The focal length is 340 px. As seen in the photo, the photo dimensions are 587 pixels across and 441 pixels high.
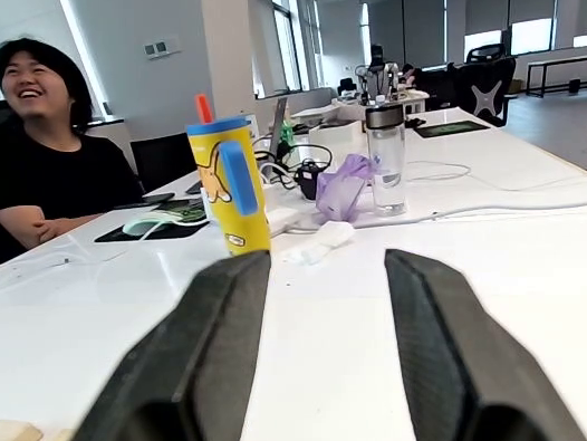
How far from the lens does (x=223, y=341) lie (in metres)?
0.06

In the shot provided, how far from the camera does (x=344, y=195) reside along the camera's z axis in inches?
19.89

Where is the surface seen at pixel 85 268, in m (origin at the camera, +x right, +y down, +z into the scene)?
(-0.322, 0.076, 0.548)

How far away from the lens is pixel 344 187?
50.2 cm

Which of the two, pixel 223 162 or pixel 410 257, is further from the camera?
pixel 223 162

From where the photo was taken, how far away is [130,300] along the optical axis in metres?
0.42

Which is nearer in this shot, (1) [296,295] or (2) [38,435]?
(2) [38,435]

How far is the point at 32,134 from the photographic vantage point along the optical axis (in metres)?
0.99

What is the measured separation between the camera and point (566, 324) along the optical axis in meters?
0.25

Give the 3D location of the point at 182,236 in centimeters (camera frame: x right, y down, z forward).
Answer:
(-19.2, 2.8, 60.2)

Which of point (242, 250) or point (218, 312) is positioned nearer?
point (218, 312)

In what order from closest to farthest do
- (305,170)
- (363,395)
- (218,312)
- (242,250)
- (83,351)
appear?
(218,312) < (363,395) < (83,351) < (242,250) < (305,170)

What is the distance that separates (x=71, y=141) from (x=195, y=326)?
3.855 feet

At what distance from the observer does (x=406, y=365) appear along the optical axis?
0.07 metres

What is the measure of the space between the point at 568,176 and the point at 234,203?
509 millimetres

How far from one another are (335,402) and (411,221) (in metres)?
0.31

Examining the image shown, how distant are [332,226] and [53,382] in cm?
35.7

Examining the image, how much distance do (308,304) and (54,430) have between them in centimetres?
22.7

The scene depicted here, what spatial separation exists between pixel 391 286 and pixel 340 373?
0.19 metres

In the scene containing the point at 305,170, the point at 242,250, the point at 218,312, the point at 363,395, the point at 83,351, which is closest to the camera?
the point at 218,312

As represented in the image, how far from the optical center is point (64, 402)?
284 millimetres

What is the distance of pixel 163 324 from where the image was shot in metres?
0.06

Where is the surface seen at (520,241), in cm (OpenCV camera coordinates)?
(25.8, 2.4, 36.7)
